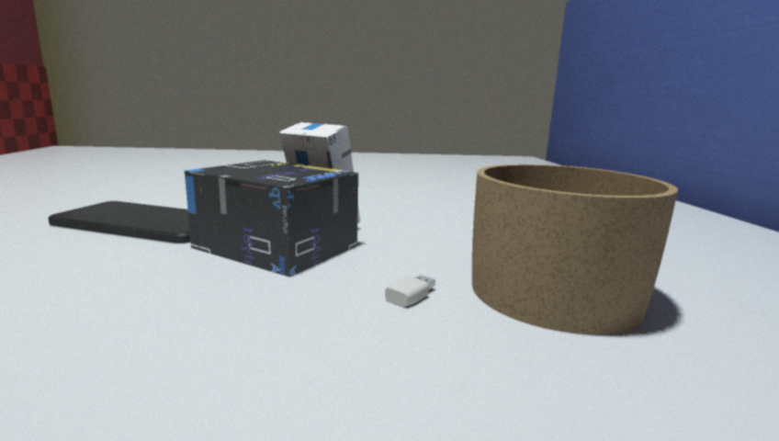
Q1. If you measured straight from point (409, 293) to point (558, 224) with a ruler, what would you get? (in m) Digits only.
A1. 0.09

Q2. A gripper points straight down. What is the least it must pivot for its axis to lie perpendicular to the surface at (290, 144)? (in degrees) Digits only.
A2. 75

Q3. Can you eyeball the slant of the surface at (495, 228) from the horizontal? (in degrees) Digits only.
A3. 89

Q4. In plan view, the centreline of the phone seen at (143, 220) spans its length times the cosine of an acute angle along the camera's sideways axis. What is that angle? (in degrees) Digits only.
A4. 16

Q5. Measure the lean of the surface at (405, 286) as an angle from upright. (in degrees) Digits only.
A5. 88

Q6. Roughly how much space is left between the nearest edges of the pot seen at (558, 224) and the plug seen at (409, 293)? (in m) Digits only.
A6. 0.02

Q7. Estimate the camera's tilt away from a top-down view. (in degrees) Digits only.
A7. 75

